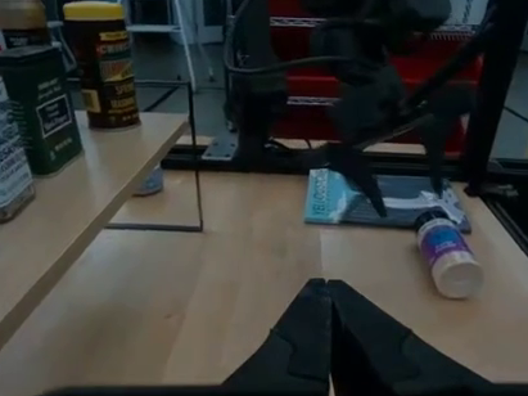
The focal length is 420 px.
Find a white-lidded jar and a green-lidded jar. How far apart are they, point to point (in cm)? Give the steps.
White-lidded jar: pixel (447, 255), depth ≈ 41.5 cm
Green-lidded jar: pixel (30, 64), depth ≈ 27.0 cm
Offset in the image plane ≈ 35.3 cm
Depth offset = 41.5 - 27.0 = 14.5 cm
Total distance = √(offset in the image plane² + depth offset²) = √(35.3² + 14.5²) = 38.2 cm
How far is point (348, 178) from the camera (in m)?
0.458
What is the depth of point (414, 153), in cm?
73.8
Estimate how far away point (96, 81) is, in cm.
37.2
